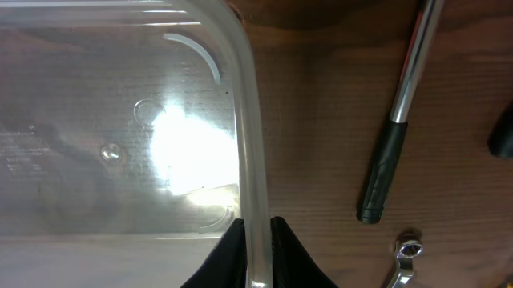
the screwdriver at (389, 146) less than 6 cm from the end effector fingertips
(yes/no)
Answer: No.
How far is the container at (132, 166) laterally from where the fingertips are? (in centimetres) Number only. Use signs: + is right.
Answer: -8
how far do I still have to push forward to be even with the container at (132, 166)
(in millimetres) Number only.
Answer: 82
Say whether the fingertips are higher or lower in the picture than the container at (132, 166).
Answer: Lower.
